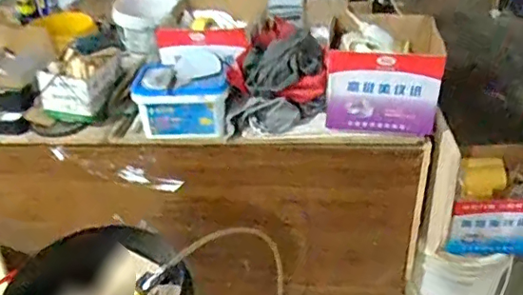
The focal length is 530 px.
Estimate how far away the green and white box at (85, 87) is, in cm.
139.4
